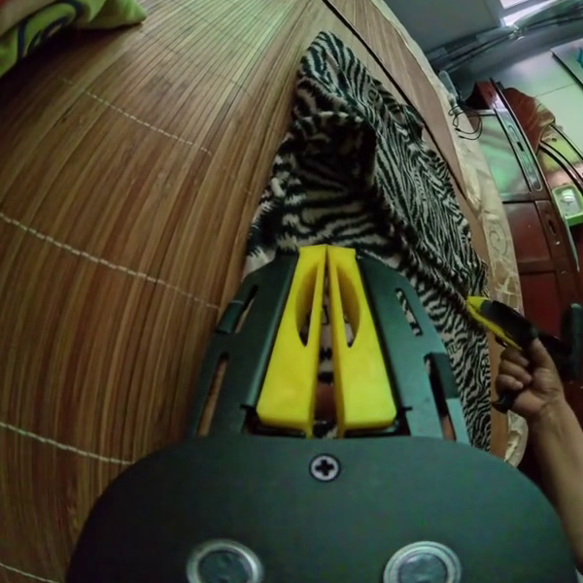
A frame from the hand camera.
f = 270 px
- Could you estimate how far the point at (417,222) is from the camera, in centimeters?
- Maybe 43.3 centimeters.
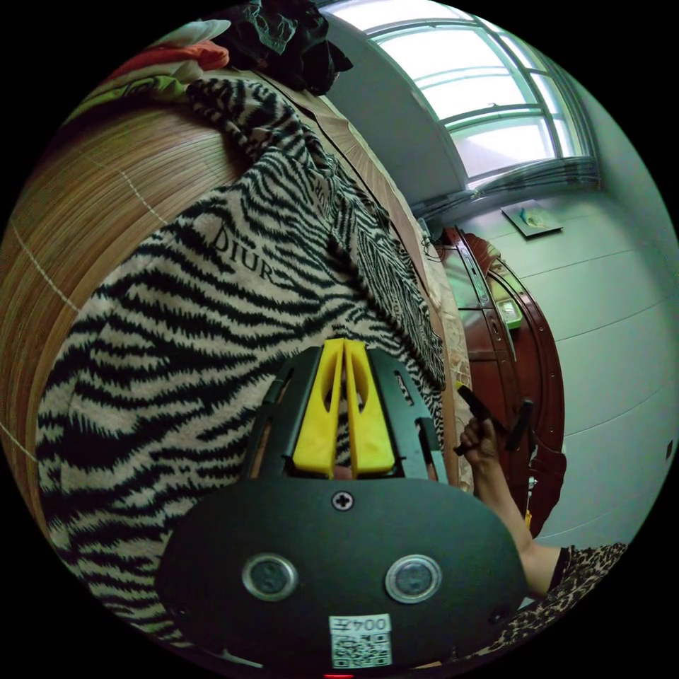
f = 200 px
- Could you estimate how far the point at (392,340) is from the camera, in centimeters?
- Maybe 39.9 centimeters.
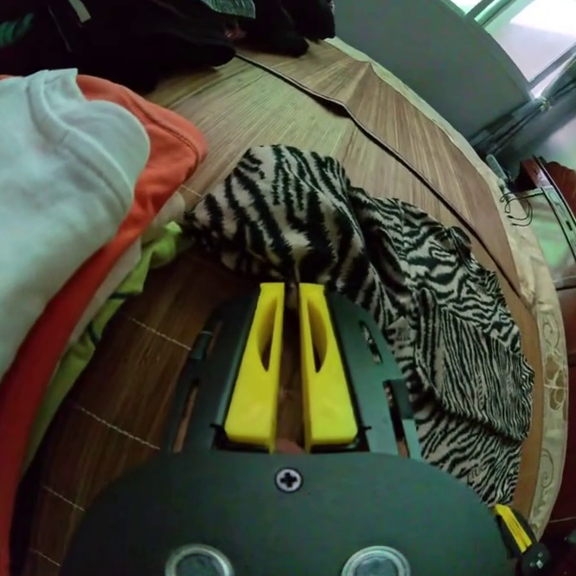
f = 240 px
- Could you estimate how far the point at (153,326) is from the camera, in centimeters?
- Maybe 21.0 centimeters.
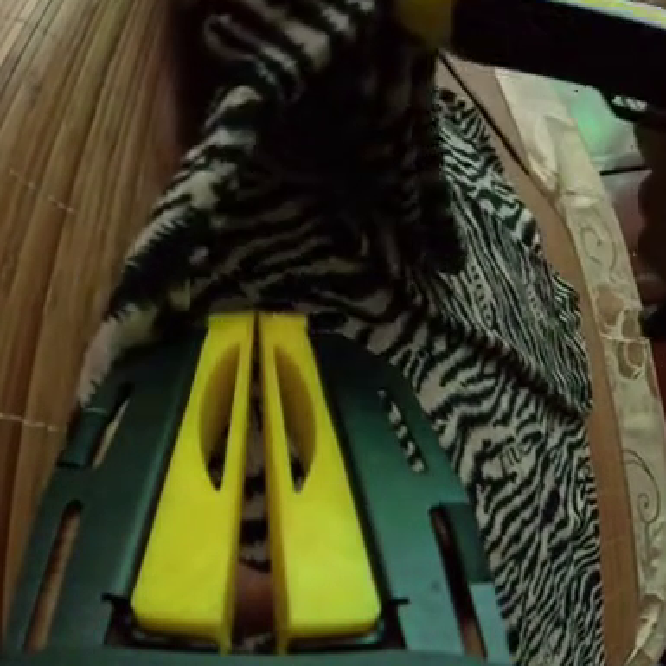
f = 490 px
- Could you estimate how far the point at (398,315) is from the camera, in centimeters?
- Maybe 38.3 centimeters.
